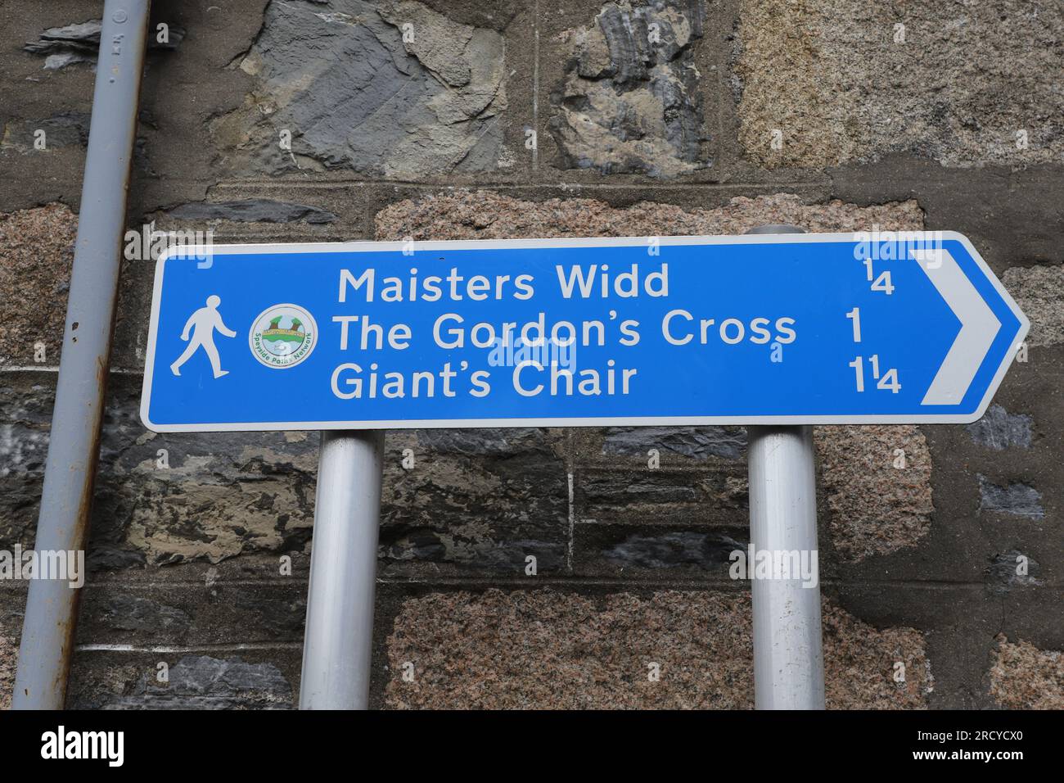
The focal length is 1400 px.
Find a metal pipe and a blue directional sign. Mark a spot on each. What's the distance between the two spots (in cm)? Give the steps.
Metal pipe: at (786, 541), depth ≈ 153.1 cm
Blue directional sign: at (574, 335), depth ≈ 161.6 cm
Difference in the image plane ≈ 32.3 cm
Depth difference = 161.6 − 153.1 = 8.5 cm
Straight-line distance = √(difference in the image plane² + depth difference²) = √(32.3² + 8.5²) = 33.4 cm
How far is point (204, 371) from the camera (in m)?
1.620
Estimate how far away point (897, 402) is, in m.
1.569
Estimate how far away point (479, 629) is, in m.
2.034
